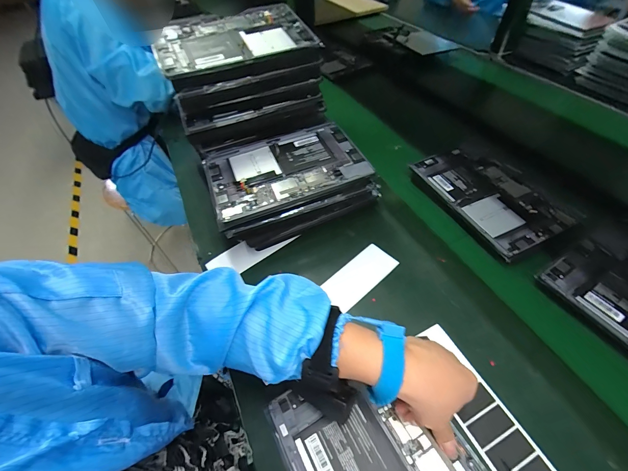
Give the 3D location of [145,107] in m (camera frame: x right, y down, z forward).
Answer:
(-0.440, -0.335, 0.756)

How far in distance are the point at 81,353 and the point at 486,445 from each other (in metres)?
0.41

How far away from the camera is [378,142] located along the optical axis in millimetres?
669

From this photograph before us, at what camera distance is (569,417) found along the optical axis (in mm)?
329

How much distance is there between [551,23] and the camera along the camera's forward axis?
32.07 inches

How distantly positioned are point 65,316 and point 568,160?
1166mm

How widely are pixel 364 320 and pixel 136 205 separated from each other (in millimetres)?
983

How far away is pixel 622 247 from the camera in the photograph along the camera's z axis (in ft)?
1.42

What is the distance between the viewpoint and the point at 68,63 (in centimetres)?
71.4

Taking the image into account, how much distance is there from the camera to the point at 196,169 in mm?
639

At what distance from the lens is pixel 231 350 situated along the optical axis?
0.28 metres

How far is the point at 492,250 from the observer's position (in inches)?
18.11

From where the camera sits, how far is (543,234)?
1.524ft

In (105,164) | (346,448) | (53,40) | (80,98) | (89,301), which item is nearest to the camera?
(89,301)

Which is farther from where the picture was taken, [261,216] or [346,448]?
[261,216]

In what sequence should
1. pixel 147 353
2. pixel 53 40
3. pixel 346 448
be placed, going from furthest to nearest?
1. pixel 53 40
2. pixel 346 448
3. pixel 147 353

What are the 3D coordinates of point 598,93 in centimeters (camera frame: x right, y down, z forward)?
(74.1, -37.0, 75.5)

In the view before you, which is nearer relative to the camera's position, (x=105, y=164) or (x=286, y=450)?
(x=286, y=450)

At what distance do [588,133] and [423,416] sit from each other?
943mm

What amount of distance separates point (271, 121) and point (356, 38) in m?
0.79

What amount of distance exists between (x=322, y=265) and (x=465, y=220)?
25.7cm

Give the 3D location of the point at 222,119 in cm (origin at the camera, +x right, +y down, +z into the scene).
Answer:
(-15.9, -20.1, 50.2)

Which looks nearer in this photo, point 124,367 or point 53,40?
point 124,367
